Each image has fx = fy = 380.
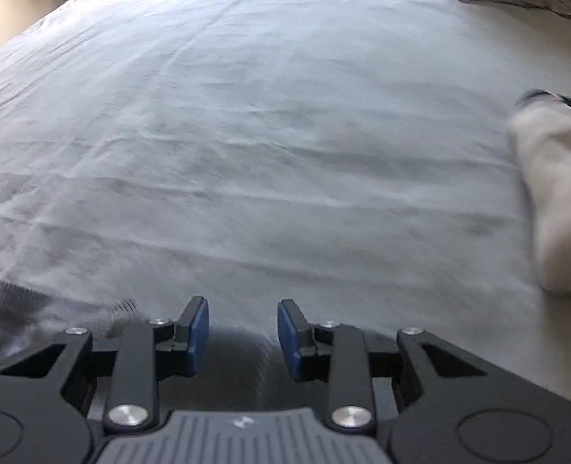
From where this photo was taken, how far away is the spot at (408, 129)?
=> ~0.30 meters
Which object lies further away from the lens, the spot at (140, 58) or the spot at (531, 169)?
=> the spot at (140, 58)
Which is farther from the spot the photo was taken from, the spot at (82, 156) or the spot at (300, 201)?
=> the spot at (82, 156)
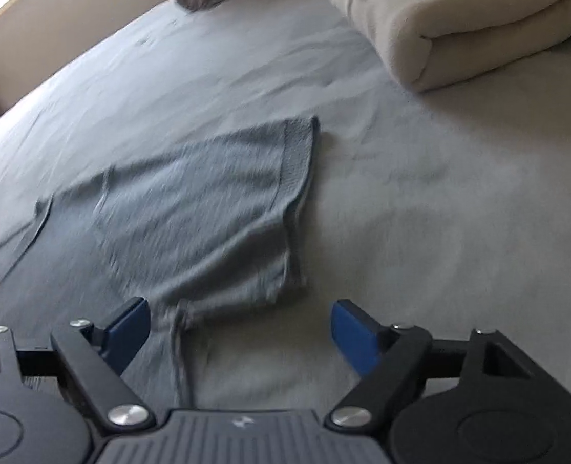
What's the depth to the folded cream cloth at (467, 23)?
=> ~0.18 meters
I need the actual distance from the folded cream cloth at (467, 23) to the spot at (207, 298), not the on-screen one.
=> ~0.21 meters
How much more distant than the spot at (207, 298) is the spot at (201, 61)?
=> ~0.24 meters
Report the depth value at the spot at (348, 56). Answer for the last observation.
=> ~0.28 meters
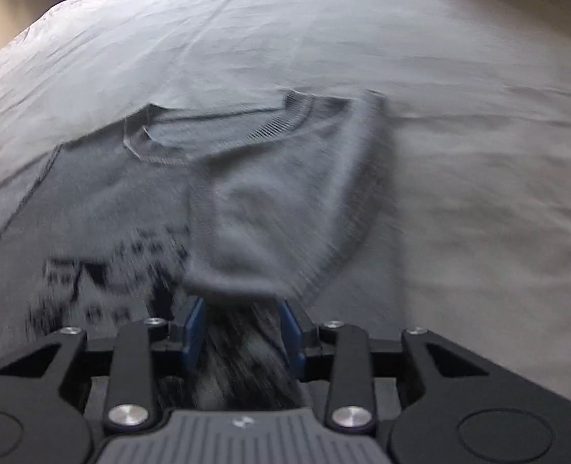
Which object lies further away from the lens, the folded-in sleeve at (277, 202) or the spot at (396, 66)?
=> the spot at (396, 66)
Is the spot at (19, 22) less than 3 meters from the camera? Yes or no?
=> yes
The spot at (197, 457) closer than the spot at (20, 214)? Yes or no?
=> yes
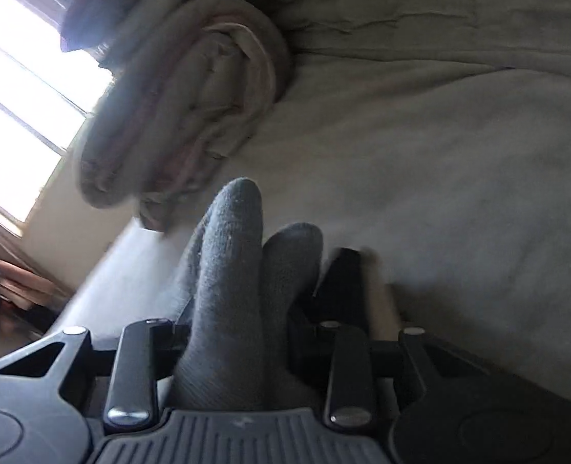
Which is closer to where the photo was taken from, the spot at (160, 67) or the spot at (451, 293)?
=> the spot at (451, 293)
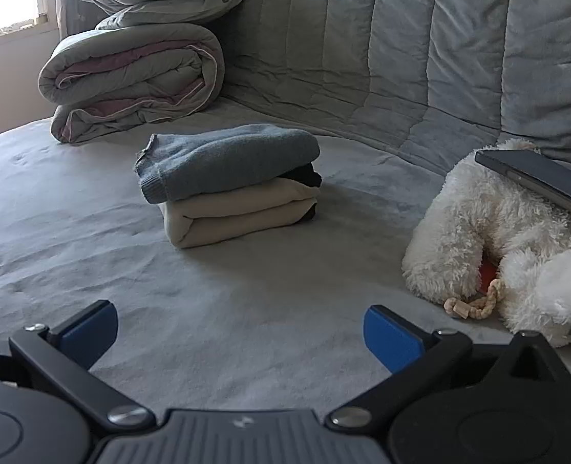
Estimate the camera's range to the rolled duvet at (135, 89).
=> ~0.87 meters
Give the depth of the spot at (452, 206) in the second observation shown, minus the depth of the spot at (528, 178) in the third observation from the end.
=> -0.08 meters
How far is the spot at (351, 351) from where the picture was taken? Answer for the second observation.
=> ~0.11 meters
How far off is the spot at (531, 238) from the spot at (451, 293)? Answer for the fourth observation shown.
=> ~0.05 meters
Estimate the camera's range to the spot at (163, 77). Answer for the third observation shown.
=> ~0.45 meters
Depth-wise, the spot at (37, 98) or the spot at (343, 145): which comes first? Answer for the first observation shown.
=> the spot at (343, 145)
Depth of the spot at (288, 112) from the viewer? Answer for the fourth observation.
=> ~0.55 meters
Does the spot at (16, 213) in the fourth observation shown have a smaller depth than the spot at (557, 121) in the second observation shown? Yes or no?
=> no
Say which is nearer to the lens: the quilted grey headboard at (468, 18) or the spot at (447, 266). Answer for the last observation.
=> the spot at (447, 266)
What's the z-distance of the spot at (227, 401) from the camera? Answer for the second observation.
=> ~0.14 meters
